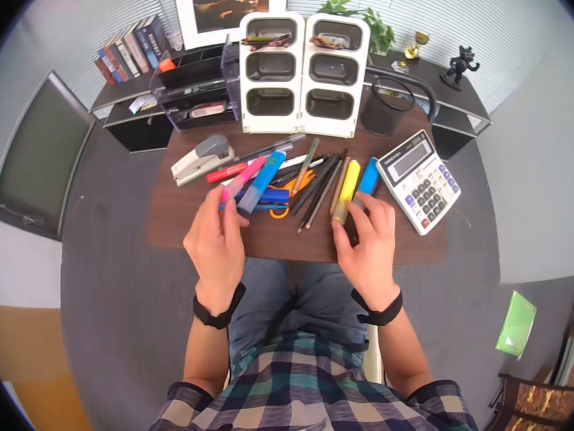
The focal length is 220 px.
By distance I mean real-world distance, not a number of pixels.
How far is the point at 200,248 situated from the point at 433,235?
423mm

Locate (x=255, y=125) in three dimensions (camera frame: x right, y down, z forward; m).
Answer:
(-0.059, -0.165, 0.383)

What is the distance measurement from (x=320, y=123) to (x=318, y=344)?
44.4 cm

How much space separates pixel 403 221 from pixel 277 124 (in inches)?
11.62

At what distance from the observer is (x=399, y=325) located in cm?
28.8

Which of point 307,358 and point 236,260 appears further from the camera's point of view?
point 307,358

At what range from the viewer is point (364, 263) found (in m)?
0.287

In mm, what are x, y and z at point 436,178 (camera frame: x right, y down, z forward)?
(297, -75, 364)

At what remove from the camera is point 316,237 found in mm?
355

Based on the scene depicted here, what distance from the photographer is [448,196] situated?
359 millimetres

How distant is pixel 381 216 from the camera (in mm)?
301

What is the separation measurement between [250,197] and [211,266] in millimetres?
127

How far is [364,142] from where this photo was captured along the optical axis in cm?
40.0

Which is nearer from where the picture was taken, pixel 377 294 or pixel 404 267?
pixel 377 294

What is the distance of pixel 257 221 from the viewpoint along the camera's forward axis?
363 mm

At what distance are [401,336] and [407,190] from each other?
0.835 ft

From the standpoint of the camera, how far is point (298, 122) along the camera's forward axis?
1.234ft

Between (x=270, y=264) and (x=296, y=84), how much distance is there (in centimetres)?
42.8

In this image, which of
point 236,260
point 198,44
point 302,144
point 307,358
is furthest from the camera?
point 198,44

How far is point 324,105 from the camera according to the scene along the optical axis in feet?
1.406

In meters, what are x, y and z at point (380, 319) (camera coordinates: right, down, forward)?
(0.143, 0.161, 0.291)

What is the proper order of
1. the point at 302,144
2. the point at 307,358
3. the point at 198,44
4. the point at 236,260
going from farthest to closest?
1. the point at 198,44
2. the point at 302,144
3. the point at 307,358
4. the point at 236,260
